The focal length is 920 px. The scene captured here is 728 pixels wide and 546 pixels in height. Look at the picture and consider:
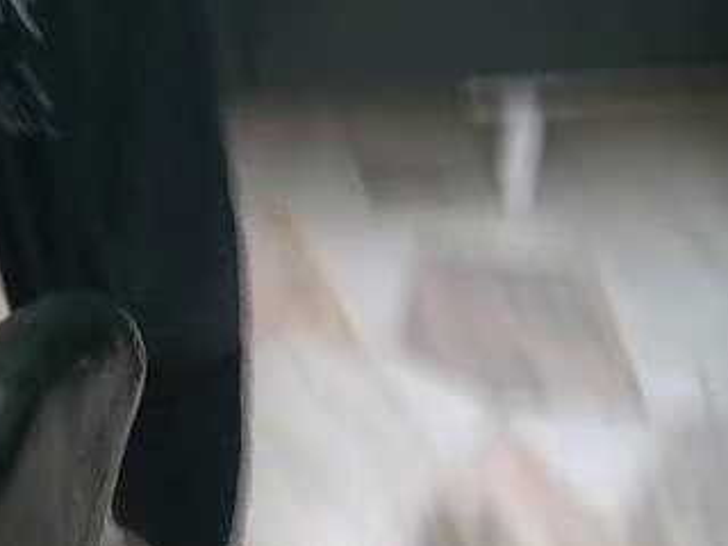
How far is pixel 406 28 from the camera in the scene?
94.6 centimetres

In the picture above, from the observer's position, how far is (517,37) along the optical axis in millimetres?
960

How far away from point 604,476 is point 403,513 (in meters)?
0.197

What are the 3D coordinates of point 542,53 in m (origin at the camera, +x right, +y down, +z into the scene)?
(0.181, -0.223, 0.975)

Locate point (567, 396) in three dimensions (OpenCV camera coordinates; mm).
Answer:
(207, 129, 947)

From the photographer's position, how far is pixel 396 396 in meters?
0.941

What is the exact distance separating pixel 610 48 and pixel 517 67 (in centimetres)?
9.4

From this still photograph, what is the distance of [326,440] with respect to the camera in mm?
898

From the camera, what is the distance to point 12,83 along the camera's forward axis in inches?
15.86

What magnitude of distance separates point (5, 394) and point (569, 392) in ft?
3.025

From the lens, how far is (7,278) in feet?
1.555

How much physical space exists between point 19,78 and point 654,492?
69.7cm

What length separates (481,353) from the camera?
3.240 feet

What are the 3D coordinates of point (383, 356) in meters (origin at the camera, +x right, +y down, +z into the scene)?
(0.019, 0.091, 0.982)

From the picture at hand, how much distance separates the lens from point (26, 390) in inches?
2.75

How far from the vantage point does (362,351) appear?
0.987 metres

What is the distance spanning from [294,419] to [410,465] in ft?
0.416
